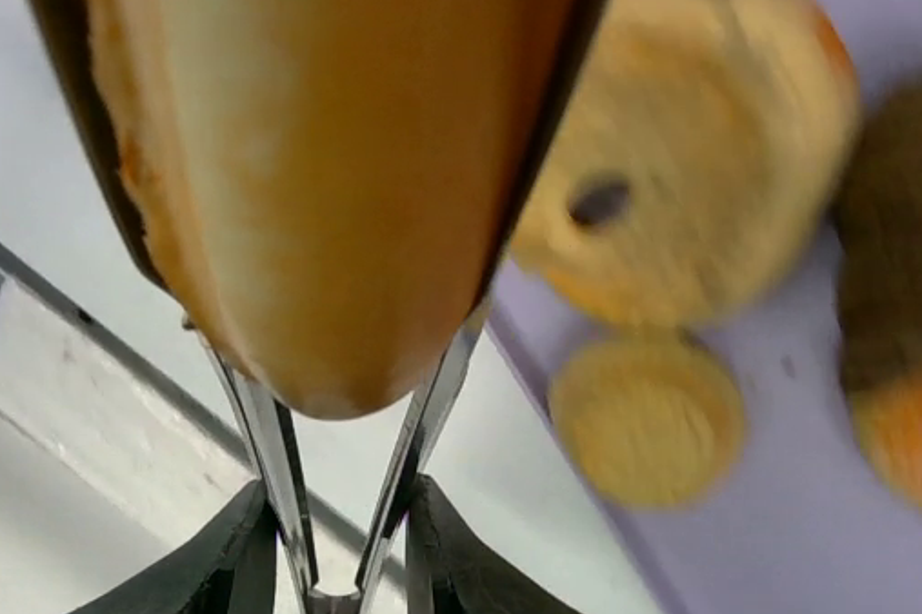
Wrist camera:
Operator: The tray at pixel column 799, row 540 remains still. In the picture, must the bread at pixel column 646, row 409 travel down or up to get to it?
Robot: down
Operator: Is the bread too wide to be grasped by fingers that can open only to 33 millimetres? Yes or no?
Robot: yes
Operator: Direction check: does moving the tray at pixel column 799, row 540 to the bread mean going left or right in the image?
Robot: left
